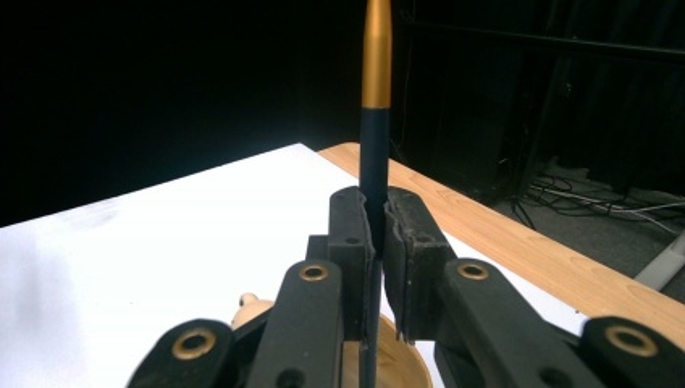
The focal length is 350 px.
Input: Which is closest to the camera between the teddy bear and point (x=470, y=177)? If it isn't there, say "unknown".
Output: unknown
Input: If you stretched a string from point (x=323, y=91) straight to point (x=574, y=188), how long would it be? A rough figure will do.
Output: 143 cm.
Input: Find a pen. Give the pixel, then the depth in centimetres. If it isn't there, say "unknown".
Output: (x=377, y=73), 9 cm
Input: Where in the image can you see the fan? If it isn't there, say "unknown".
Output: unknown
